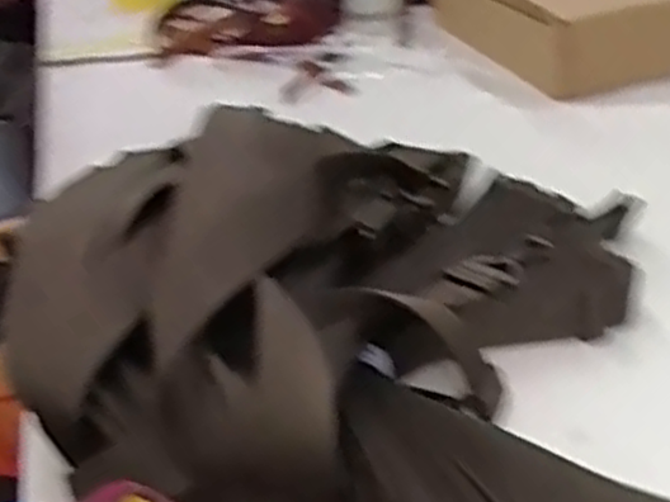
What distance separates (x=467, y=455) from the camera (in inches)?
17.83

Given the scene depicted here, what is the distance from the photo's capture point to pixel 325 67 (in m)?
1.001

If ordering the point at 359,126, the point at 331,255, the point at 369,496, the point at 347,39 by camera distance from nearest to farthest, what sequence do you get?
1. the point at 369,496
2. the point at 331,255
3. the point at 359,126
4. the point at 347,39

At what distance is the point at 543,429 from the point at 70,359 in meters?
0.265

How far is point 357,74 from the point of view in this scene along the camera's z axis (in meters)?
0.987

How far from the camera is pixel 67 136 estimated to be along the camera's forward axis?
3.673ft

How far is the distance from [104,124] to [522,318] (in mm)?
739

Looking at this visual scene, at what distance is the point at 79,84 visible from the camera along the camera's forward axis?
1.126 metres

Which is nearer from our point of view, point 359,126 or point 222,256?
point 222,256

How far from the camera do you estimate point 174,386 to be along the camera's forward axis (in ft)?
1.418

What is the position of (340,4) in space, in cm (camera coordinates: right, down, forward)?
(0.7, -30.5, 113.1)

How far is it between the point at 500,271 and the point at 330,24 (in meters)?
0.685

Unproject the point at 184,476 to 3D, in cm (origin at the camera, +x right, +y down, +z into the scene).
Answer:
(-7.0, 10.6, 43.8)

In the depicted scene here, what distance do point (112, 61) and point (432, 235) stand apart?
677 millimetres

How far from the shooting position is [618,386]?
537 mm

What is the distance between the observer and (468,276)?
1.795ft

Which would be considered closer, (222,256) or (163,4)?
(222,256)

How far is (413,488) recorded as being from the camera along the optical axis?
425 mm

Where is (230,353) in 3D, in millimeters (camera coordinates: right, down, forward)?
(-49, 48, 438)

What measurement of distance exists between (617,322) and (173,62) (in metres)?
0.716

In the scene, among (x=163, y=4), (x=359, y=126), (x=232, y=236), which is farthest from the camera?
(x=163, y=4)

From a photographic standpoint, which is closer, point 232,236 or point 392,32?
point 232,236

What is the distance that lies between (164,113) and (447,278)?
670 mm
